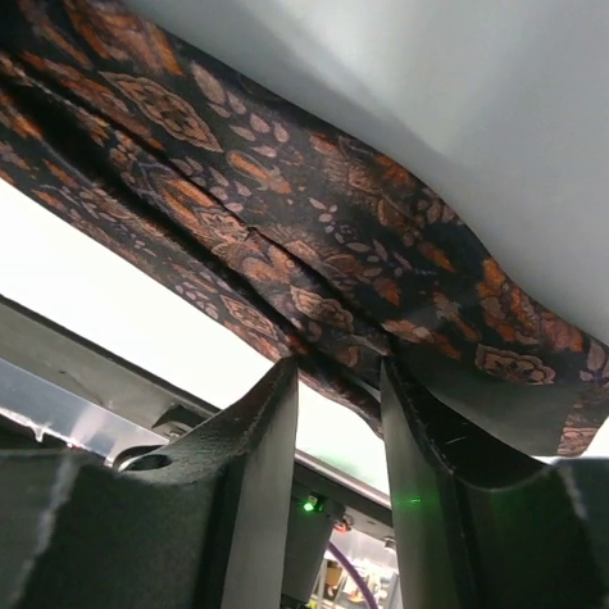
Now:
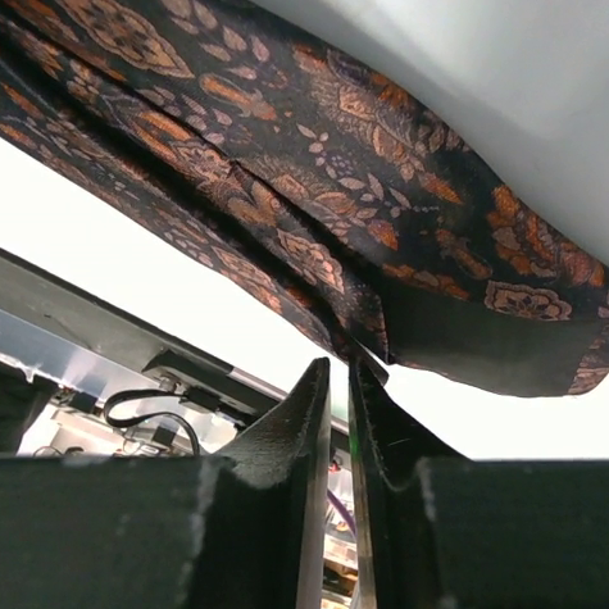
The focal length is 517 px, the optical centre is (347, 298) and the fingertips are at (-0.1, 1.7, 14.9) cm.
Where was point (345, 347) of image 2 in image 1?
[346, 392]
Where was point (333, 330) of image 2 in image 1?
[333, 377]
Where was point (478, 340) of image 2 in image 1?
[469, 398]
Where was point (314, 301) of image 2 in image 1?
[313, 350]
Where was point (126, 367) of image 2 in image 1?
[136, 423]
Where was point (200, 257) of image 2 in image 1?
[207, 308]
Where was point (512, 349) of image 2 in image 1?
[500, 409]
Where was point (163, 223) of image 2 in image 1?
[176, 277]
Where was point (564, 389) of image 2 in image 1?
[553, 449]
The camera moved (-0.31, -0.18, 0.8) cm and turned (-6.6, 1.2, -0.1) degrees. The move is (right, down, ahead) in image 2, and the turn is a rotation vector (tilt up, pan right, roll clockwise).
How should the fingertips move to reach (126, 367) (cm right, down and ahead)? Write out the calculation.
Match in image 1: (136, 423)
Lens distortion: small
Corrected for the turn = (136, 423) rotated by (6.6, -1.2, 0.1) degrees = (128, 362)
Disparity in y = 362 − 367 = -5 px, too small to triangulate
Depth ≈ 35.7 cm
Right of the camera ≈ -15.5 cm
Down from the camera ≈ 4.8 cm
From the fingertips = (right, down, depth) − fingertips = (-15.5, 4.8, 35.7) − (-0.1, 1.7, 14.9) = (-15.4, 3.1, 20.8) cm
Between the fingers? no
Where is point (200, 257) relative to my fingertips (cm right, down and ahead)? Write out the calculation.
Match in image 1: (207, 308)
Lens distortion: small
Corrected for the turn = (207, 308) rotated by (6.6, -1.2, 0.1) degrees = (195, 248)
Disparity in y = 248 − 257 = -9 px, too small to triangulate
Depth ≈ 14.2 cm
Right of the camera = (x − centre x) × depth ÷ focal length = (200 − 347) × 14.2 ÷ 517 = -4.0 cm
Down from the camera = (y − centre y) × depth ÷ focal length = (257 − 298) × 14.2 ÷ 517 = -1.1 cm
From the fingertips = (right, down, depth) − fingertips = (-4.0, -1.1, 14.2) − (-0.1, 1.7, 14.9) = (-3.9, -2.8, -0.7) cm
Between the fingers? no
